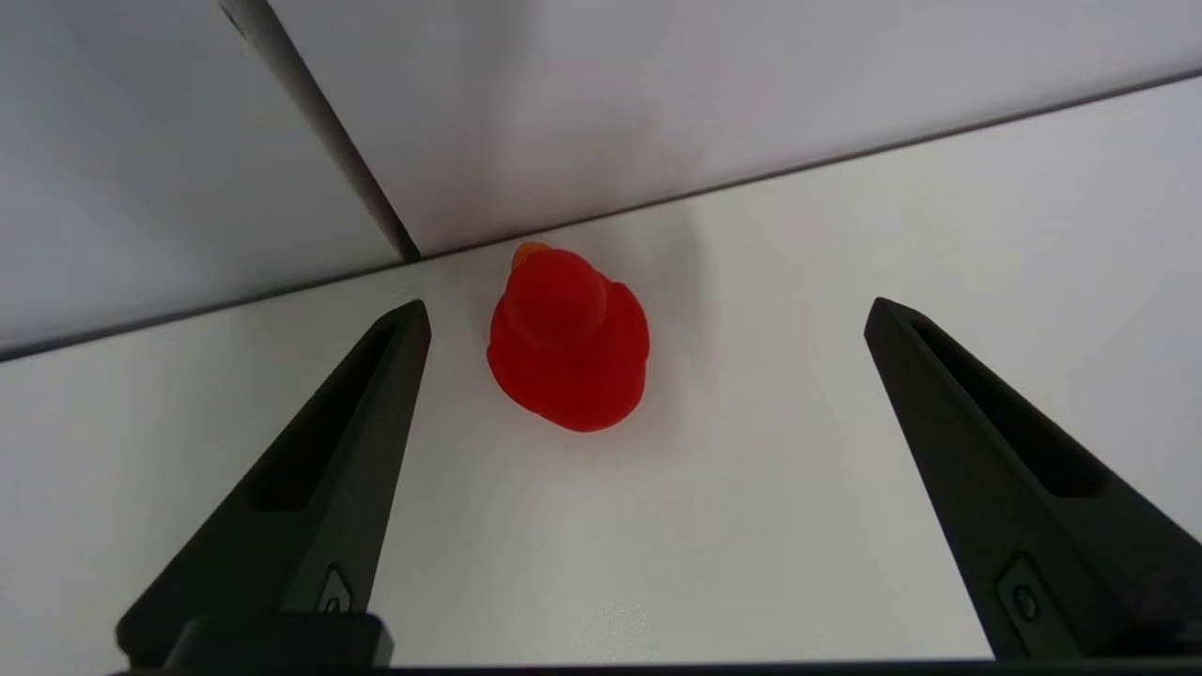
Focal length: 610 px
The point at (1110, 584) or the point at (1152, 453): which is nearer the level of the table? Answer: The point at (1152, 453)
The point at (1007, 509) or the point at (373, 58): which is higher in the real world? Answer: The point at (1007, 509)
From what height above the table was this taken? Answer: Roughly 19.4 cm
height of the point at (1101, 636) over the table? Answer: Roughly 12.9 cm
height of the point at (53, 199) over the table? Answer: Roughly 7.1 cm
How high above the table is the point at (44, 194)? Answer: Roughly 7.3 cm
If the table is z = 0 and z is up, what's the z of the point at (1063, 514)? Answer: Roughly 12.4 cm
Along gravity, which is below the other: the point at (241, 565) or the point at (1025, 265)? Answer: The point at (1025, 265)
